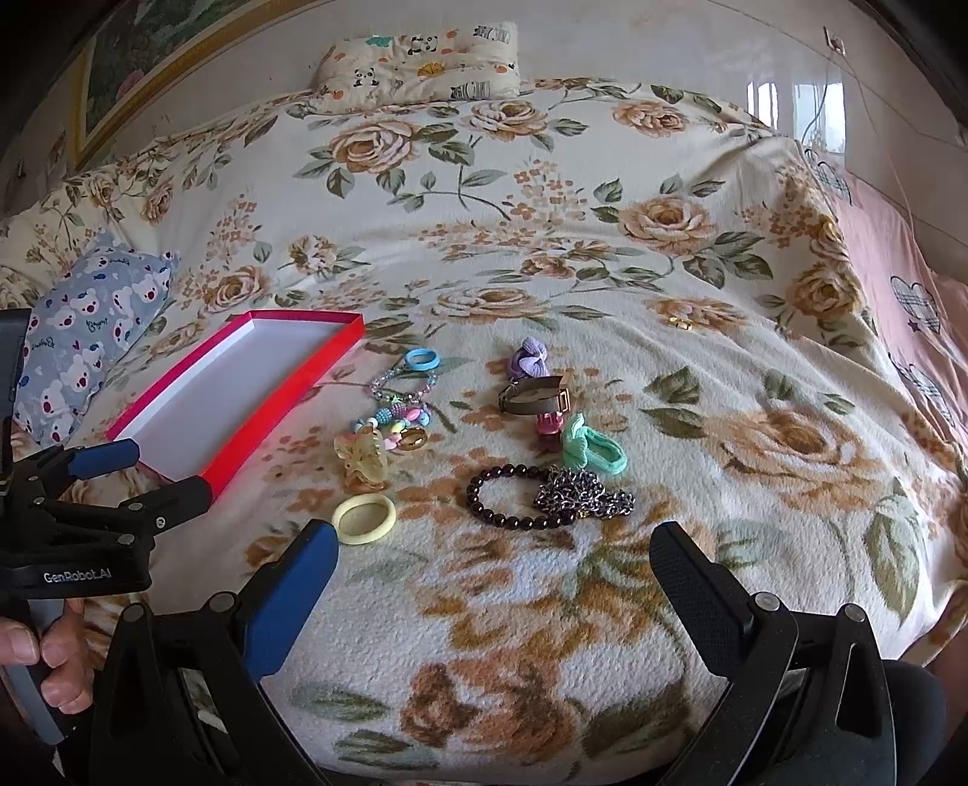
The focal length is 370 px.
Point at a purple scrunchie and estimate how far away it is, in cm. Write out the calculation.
Position in the image: (529, 358)
Opposite edges: (508, 360), (546, 355)
Apparent size = √((546 - 508)² + (360 - 355)²) = 38 px
True size ≈ 3.6 cm
Distance from the camera = focal length × true size / apparent size = 370 × 3.6 / 38 = 35.1 cm
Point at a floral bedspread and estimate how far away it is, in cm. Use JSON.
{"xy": [579, 214], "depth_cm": 59.7}
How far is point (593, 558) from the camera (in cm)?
17.6
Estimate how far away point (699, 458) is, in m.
0.227
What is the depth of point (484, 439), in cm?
26.5
